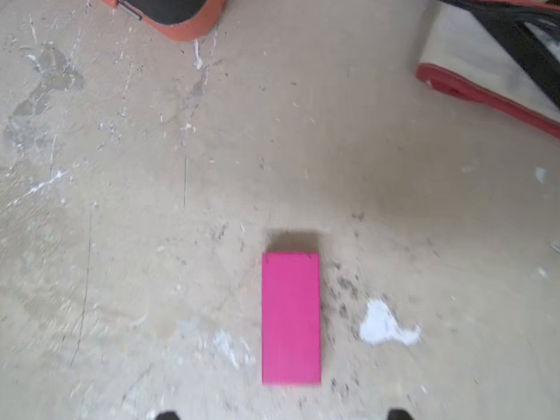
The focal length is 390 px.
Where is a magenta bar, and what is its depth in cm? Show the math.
Location: (291, 318)
Edge pixels: (262, 319), (321, 319)
Span in pixels = 321 − 262 = 59 px
Actual span ≈ 2.9 cm
Distance = focal length × actual span ÷ span in pixels = 390 × 2.9 ÷ 59 = 19.2 cm
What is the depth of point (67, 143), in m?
0.220
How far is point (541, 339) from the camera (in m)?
0.199
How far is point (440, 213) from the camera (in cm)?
20.7
